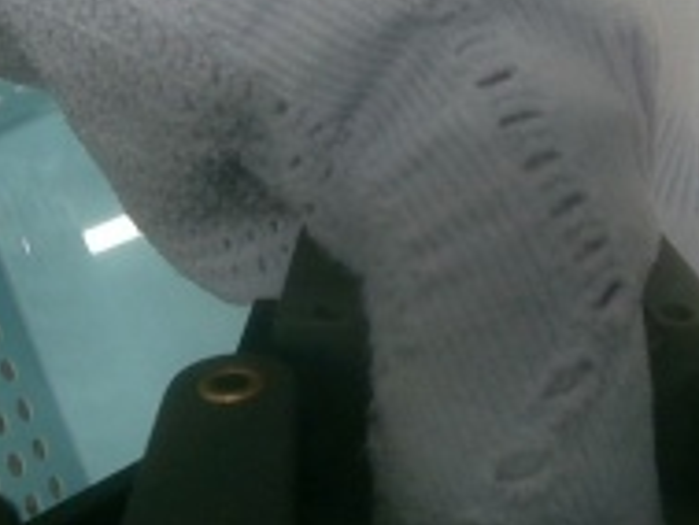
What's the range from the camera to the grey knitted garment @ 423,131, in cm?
That's 8.2 cm.
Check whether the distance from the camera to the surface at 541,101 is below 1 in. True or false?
False.
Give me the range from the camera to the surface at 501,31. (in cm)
Close to 8.1 cm.
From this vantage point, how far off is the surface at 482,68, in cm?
Estimated at 8.0 cm.
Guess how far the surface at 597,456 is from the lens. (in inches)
I'd say 3.0 in.
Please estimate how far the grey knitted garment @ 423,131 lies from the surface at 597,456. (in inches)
About 1.4 in.
